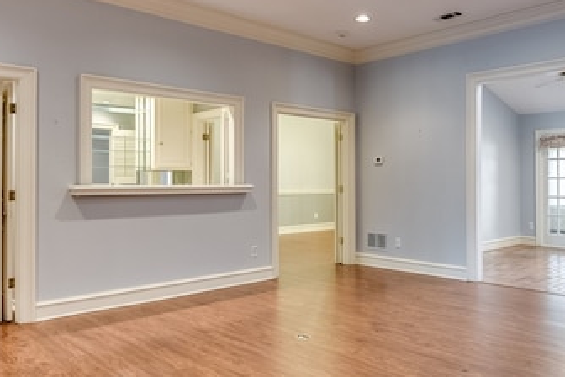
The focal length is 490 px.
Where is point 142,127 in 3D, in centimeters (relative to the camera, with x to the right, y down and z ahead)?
(-196, -90, 733)

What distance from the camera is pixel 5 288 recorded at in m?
4.55

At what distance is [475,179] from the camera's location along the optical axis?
5505 mm

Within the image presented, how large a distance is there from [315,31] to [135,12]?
207 cm

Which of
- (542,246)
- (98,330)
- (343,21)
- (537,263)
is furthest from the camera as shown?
(542,246)

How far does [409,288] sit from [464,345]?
1.87 metres

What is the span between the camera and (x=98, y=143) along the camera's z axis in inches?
271

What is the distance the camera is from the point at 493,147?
26.8 ft

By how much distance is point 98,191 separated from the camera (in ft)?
15.5

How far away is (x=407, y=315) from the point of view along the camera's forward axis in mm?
4249

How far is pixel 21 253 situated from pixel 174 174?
11.8ft

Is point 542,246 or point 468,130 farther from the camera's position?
point 542,246

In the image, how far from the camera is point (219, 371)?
321cm

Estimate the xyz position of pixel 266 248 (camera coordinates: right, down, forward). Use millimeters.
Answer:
(-154, 705, 5973)

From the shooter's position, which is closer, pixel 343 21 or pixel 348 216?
pixel 343 21

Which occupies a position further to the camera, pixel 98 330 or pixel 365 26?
pixel 365 26

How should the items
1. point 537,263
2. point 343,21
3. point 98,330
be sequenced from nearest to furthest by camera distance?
point 98,330, point 343,21, point 537,263

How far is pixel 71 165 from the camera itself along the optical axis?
4667mm

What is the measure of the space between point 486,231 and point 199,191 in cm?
522

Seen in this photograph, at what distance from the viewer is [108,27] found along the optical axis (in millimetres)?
4810

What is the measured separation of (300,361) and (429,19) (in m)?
3.97

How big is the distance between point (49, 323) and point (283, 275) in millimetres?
2686

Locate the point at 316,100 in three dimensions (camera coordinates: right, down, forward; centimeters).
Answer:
(49, -118, 644)
